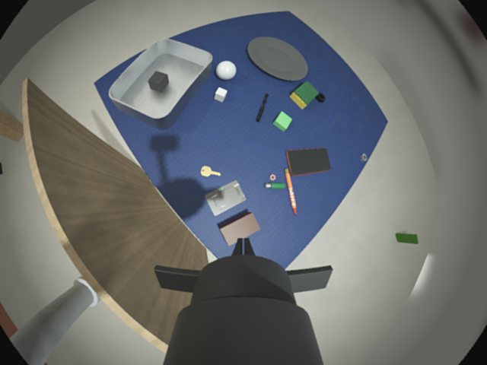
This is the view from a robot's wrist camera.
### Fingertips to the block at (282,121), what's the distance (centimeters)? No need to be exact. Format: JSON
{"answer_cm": 39}

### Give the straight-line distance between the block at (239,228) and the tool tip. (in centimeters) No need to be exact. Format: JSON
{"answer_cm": 22}

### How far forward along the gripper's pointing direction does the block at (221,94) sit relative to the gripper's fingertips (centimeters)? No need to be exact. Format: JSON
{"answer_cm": 32}

